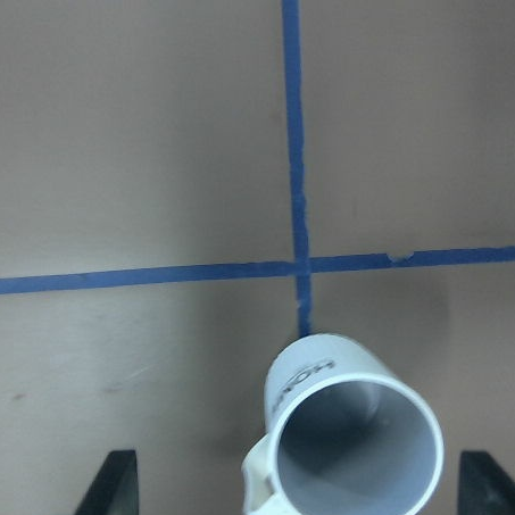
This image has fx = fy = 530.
(1) 30 cm forward along the gripper axis — would that still leave it short of the cup?
a. Yes
b. No
Solution: b.
(2) How far left or right should I steer the arm to line up with the cup?
a. 6.1 cm left
b. 6.1 cm right
Solution: b.
